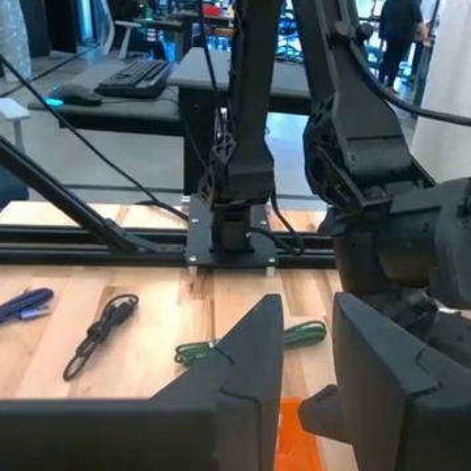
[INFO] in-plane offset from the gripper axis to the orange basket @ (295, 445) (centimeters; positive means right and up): 0.9, -21.8
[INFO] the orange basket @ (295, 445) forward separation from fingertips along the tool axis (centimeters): 16.2
